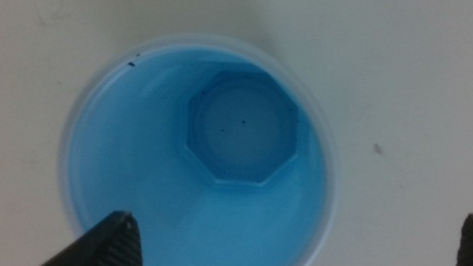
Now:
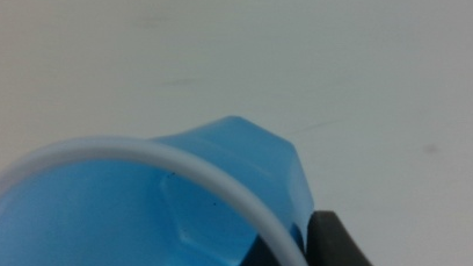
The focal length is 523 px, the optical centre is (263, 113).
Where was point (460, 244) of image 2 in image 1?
[411, 253]
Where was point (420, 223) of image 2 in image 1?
[364, 233]
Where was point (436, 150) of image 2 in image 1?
[377, 150]
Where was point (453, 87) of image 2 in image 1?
[392, 77]
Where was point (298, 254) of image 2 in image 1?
on the gripper
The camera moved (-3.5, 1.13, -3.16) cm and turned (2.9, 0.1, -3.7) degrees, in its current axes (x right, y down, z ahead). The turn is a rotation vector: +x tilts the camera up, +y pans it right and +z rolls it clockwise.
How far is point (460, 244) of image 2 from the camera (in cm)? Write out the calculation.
In image 1: (411, 253)
Lens distortion: small
Corrected for the turn = (411, 253) rotated by (-2.9, -0.1, 3.7) degrees = (402, 291)
Disparity in x = 402 − 460 = -58 px
Pixels from centre = 402 − 263 = 139 px
Depth = (focal length × move right − pixels from centre × move ahead) ÷ disparity = (523 × (-3.5) − 139 × (-3.16)) ÷ (-58) = (-1830.5 − (-439.24)) ÷ (-58) = -1391.26 ÷ (-58) = 24.0 cm
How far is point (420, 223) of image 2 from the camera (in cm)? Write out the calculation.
In image 1: (364, 233)
Lens distortion: small
Corrected for the turn = (364, 233) rotated by (-2.9, -0.1, 3.7) degrees = (355, 268)
Disparity in x = 355 − 420 = -65 px
Pixels from centre = 355 − 263 = 92 px
Depth = (focal length × move right − pixels from centre × move ahead) ÷ disparity = (523 × (-3.5) − 92 × (-3.16)) ÷ (-65) = (-1830.5 − (-290.72)) ÷ (-65) = -1539.78 ÷ (-65) = 23.7 cm
